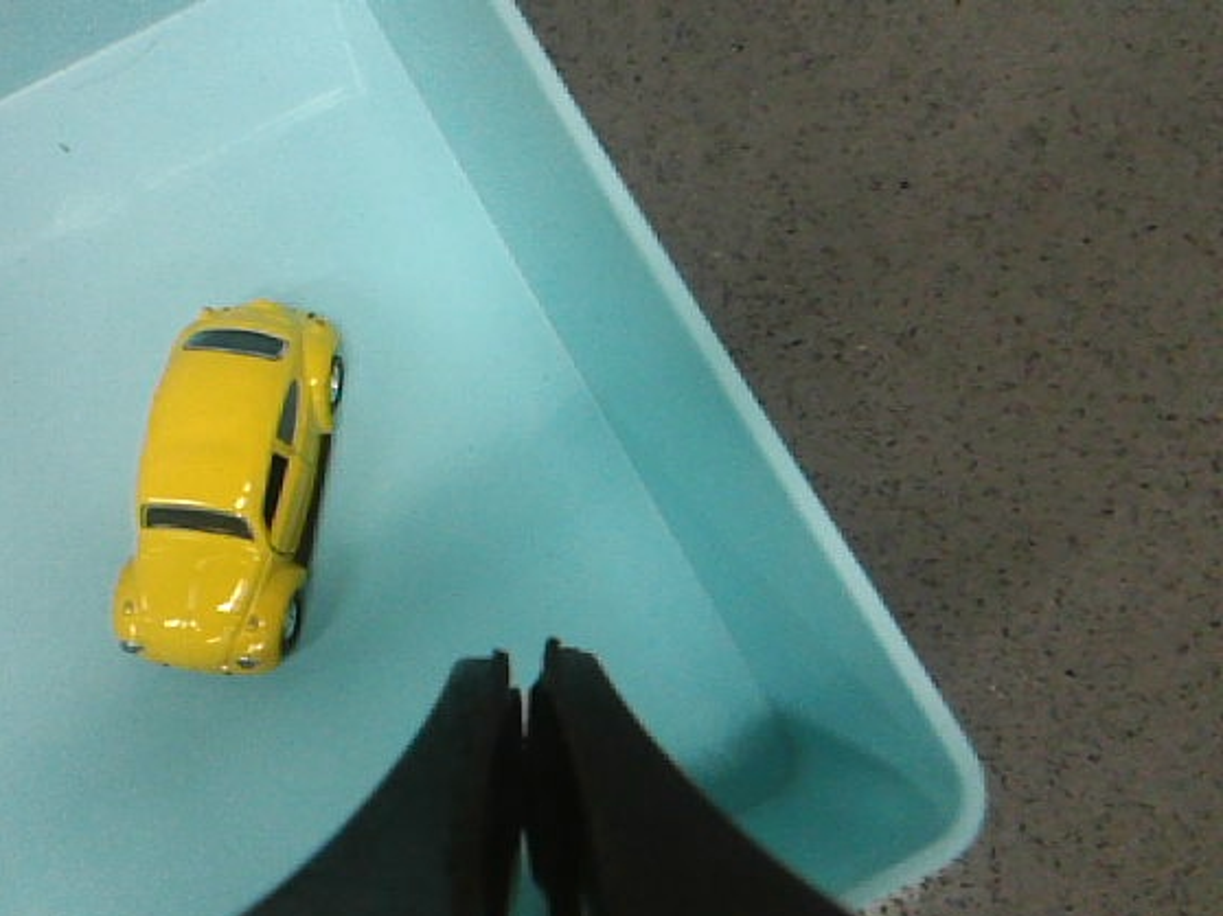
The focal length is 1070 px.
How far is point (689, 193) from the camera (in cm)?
33.1
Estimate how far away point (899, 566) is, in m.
0.302
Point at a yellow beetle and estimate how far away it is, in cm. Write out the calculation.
Pixel: (207, 597)
Endpoints: (196, 669), (262, 300)
Span in pixels = √((262 − 196)² + (669 − 300)²) = 375 px
Actual span ≈ 10.2 cm
Distance = focal length × actual span ÷ span in pixels = 1070 × 10.2 ÷ 375 = 29.1 cm
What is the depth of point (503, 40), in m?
0.241
